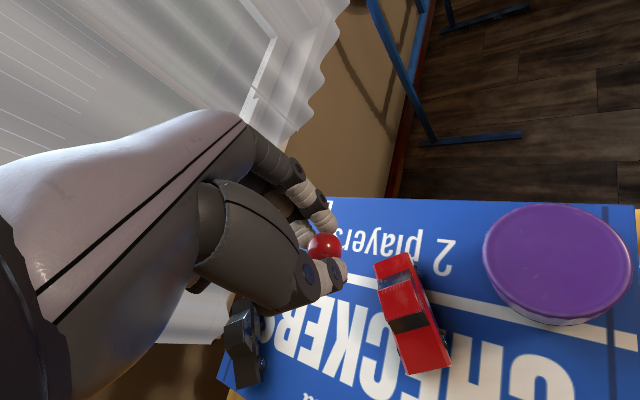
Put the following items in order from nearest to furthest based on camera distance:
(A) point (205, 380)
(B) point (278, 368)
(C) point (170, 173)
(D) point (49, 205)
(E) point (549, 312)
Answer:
(D) point (49, 205) → (C) point (170, 173) → (E) point (549, 312) → (B) point (278, 368) → (A) point (205, 380)

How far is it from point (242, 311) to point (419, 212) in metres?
0.18

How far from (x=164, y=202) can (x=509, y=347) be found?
0.19 m

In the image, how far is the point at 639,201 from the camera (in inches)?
25.65

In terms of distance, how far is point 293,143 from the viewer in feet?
1.90

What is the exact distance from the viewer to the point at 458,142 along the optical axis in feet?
3.06

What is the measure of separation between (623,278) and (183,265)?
6.67 inches

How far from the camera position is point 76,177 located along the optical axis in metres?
0.05

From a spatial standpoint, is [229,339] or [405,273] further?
[229,339]

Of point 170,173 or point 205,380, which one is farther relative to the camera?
point 205,380

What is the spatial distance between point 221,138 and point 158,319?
5.8 cm

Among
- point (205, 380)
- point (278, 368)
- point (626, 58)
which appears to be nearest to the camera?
point (278, 368)

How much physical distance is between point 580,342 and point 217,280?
0.603 feet

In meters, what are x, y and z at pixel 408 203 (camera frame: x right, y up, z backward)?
(0.072, -0.003, -0.232)

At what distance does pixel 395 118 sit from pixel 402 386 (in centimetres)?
92.7

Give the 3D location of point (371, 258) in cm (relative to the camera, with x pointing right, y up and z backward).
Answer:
(4.2, -4.7, -23.0)

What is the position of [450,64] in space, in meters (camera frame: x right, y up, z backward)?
(0.506, 0.525, -1.103)

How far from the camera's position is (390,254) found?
0.22 metres

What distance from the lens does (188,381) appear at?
41.6cm

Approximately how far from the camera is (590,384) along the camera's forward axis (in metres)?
0.14

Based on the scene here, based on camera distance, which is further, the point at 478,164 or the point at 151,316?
the point at 478,164

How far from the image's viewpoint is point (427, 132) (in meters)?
0.93

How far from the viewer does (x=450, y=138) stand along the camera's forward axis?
94.7cm
